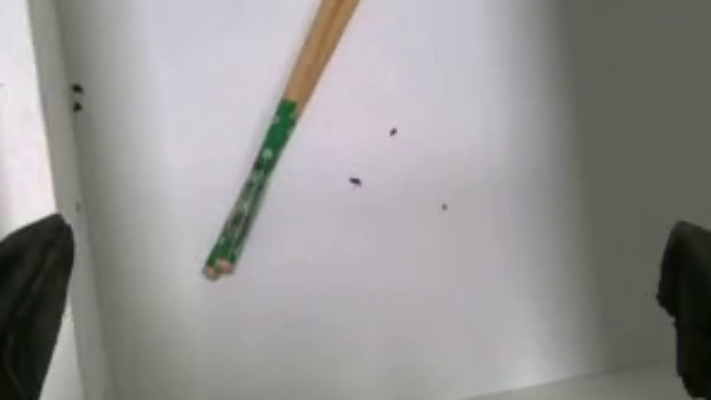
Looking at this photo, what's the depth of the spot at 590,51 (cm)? Looks like 33.7cm.
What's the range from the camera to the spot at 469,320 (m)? Depth: 0.321m.
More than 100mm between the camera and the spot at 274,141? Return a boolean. True
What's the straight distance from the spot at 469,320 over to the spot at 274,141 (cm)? Roughly 10.8cm.
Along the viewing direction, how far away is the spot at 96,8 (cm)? 31.2cm.
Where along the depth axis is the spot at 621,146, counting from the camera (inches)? Its depth is about 13.3in.
